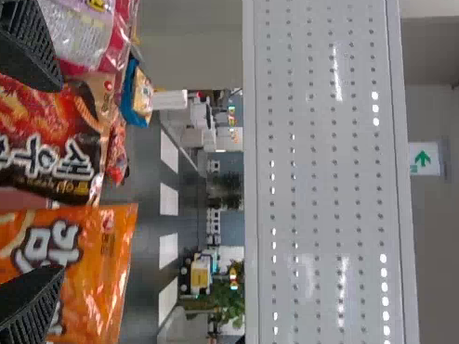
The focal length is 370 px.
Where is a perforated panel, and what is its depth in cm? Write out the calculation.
Pixel: (333, 187)
Endpoints: (244, 180), (409, 177)
Size in pixels = √((409 - 244)² + (180 - 177)²) = 165 px
Actual size ≈ 19.0 cm
Distance = focal length × actual size / size in pixels = 370 × 19.0 / 165 = 42.6 cm
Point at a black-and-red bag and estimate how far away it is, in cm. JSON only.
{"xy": [6, 129], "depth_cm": 37.6}
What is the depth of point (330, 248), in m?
0.42
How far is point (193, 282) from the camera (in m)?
7.85
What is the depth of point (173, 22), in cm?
171.2
